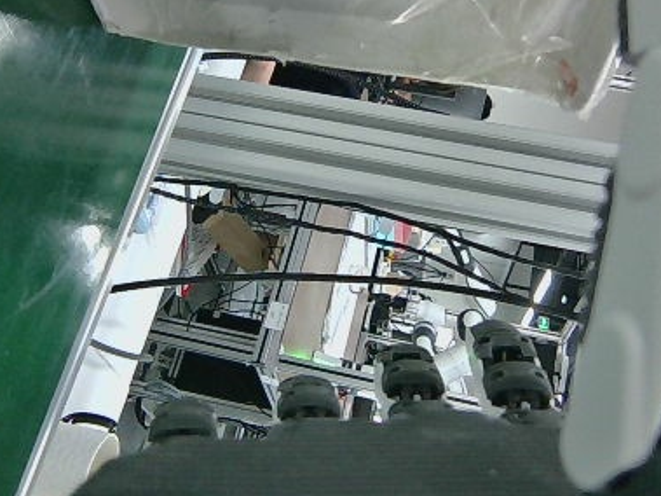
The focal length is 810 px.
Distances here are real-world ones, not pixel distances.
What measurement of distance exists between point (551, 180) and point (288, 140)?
0.153 m

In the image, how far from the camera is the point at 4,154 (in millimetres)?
216

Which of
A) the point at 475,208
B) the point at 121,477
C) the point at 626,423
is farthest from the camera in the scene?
the point at 475,208

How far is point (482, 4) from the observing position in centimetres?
20.0

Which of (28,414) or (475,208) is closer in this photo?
(28,414)

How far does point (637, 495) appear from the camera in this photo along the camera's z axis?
2.90 inches

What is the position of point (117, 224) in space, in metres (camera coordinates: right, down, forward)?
(-0.079, -0.009, 0.300)

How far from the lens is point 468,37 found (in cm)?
21.1

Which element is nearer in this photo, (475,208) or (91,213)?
(91,213)

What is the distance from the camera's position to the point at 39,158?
9.22 inches

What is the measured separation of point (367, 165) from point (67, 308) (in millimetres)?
234

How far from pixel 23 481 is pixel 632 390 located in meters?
0.236

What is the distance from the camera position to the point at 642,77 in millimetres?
84

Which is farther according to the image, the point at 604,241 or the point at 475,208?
the point at 475,208

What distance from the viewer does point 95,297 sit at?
293 mm

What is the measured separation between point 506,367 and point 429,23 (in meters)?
0.091

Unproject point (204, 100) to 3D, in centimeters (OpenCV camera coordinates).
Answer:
(-7.6, -8.9, 48.4)

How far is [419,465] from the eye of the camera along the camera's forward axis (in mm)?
99

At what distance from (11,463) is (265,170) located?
10.07 inches

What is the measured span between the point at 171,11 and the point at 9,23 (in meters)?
0.047

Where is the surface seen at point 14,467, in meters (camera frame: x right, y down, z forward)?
(-0.099, 0.068, 0.259)

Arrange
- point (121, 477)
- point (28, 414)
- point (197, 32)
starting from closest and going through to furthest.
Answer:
point (121, 477) < point (197, 32) < point (28, 414)

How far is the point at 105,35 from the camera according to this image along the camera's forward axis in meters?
0.260
